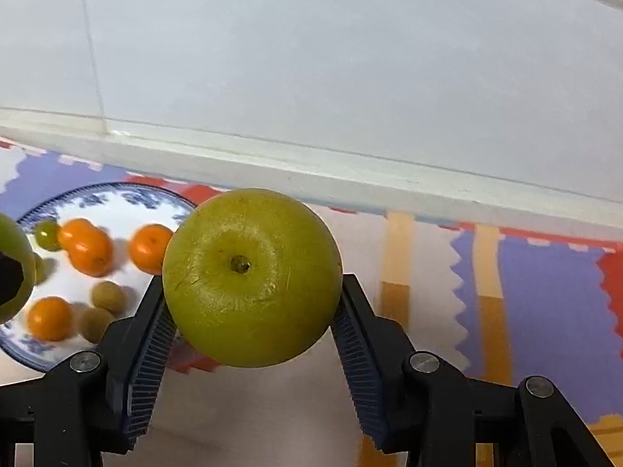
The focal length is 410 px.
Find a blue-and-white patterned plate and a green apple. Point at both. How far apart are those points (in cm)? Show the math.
Blue-and-white patterned plate: at (120, 208), depth: about 38.7 cm
Green apple: at (253, 273), depth: about 9.0 cm
Gap across the image: about 13.1 cm
Depth gap = 38.7 - 9.0 = 29.7 cm
Straight-line distance = sqrt(gap across the image^2 + depth gap^2) = sqrt(13.1^2 + 29.7^2) = 32.5 cm
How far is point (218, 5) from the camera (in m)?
0.322
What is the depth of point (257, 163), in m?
0.388
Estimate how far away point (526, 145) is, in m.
0.305
